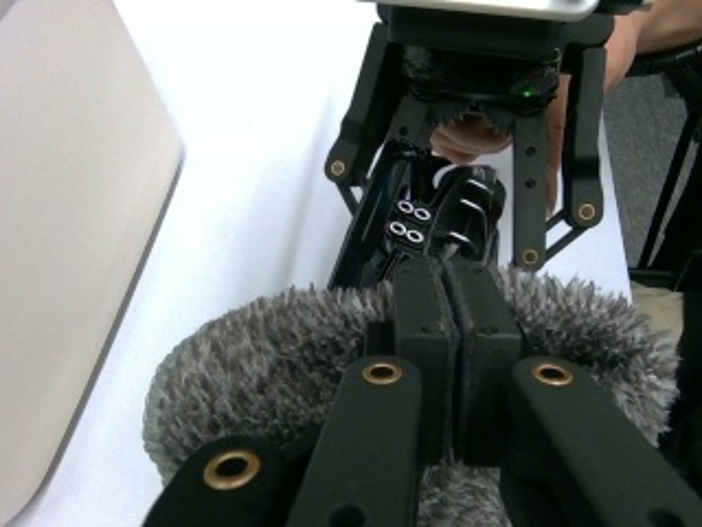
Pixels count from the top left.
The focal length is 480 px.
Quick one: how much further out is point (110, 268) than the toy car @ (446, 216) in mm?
111 mm
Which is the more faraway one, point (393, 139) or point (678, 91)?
Point (678, 91)
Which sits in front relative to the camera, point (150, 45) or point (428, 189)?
Point (428, 189)
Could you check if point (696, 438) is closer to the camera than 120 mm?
No
